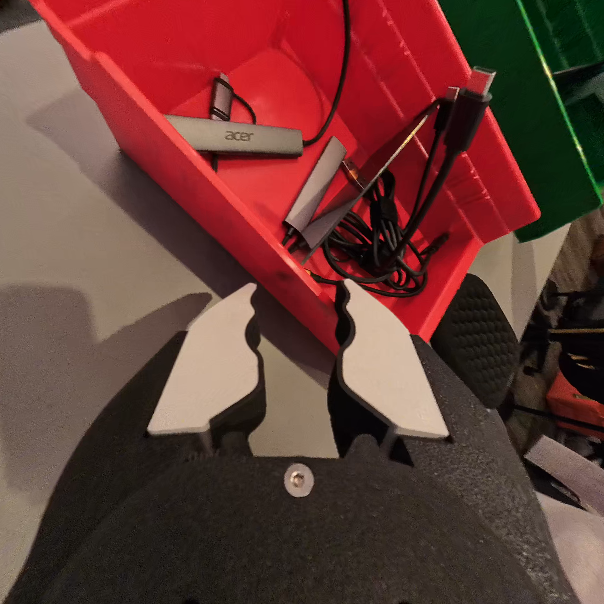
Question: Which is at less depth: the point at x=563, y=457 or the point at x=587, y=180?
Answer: Looks like the point at x=587, y=180.

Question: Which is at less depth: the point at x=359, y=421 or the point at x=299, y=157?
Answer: Looks like the point at x=359, y=421.

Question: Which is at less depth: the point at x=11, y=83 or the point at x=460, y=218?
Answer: Looks like the point at x=11, y=83.

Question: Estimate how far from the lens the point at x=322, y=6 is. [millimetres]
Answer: 199 millimeters.

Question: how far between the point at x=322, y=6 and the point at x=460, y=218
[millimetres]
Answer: The distance is about 219 millimeters.

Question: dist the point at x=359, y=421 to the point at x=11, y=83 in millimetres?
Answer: Approximately 265 millimeters.

